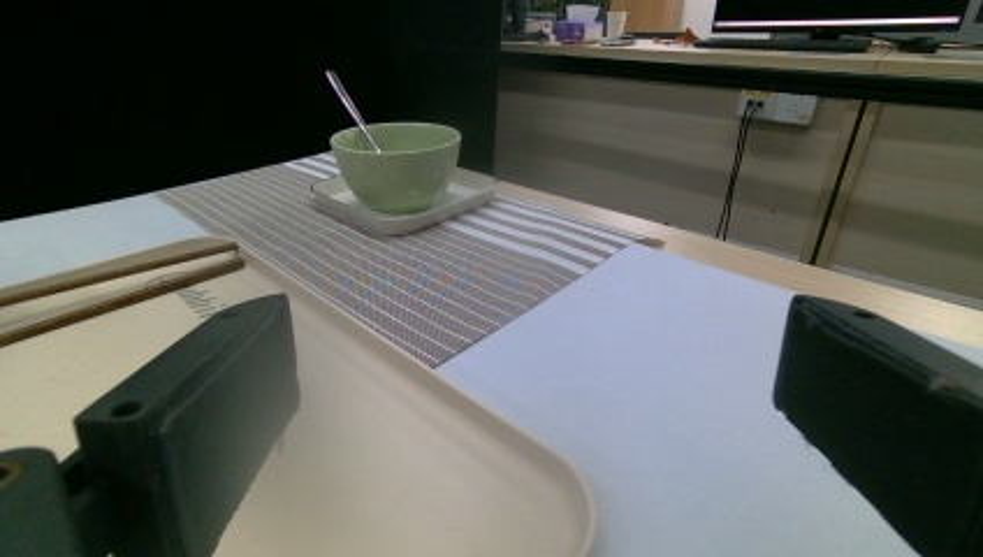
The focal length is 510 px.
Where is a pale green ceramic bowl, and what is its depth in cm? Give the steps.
Position in the image: (397, 179)
Edges: (339, 168), (455, 168)
Apparent size = 455 - 339 = 116 px
Real size: about 10.1 cm
Distance = focal length * real size / apparent size = 510 * 10.1 / 116 = 44.4 cm
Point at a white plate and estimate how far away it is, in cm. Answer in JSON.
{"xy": [469, 193], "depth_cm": 51.6}
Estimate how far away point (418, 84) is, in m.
1.160
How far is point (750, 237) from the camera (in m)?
1.398
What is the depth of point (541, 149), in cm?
171.1
